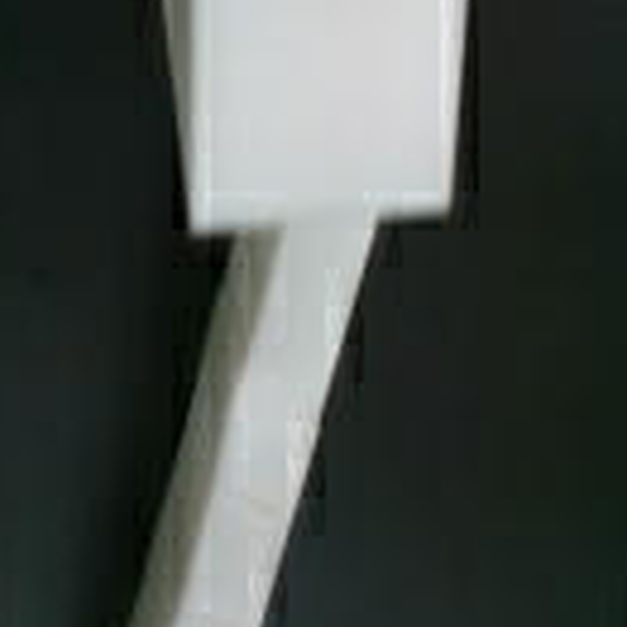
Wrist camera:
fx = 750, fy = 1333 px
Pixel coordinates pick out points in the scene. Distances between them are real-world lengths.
The straight-line distance between point column 552, row 145 and point column 289, row 370 is 3 inches.
Between point column 418, row 136 and point column 289, row 370, the lens is nearest to point column 418, row 136.
From the look of it, point column 198, row 241 is 8 inches from the camera.
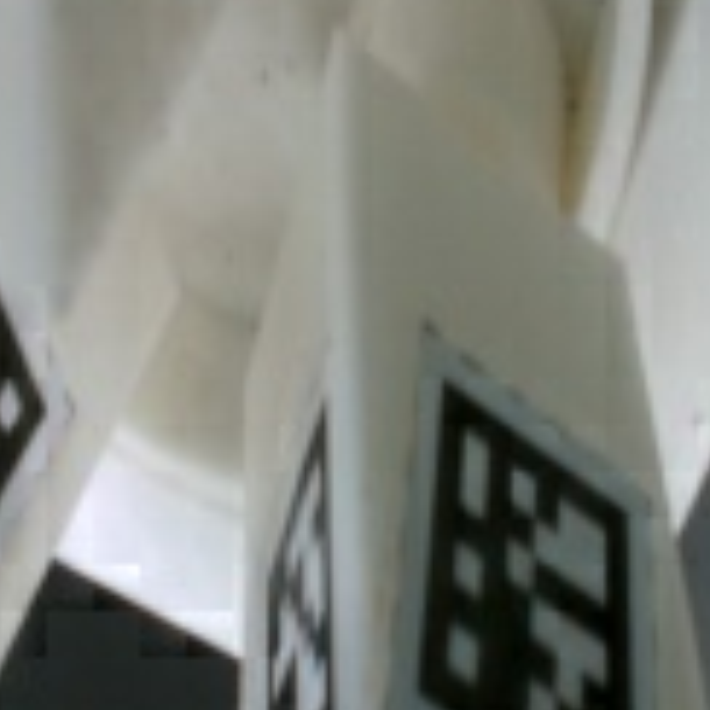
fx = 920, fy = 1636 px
The straight-line distance between point column 369, row 497 and point column 194, row 288 is 3 inches.
Between point column 194, row 288 and point column 90, row 317, the lens is nearest to point column 90, row 317.
From the look of it, point column 474, row 456 is 3 inches from the camera.
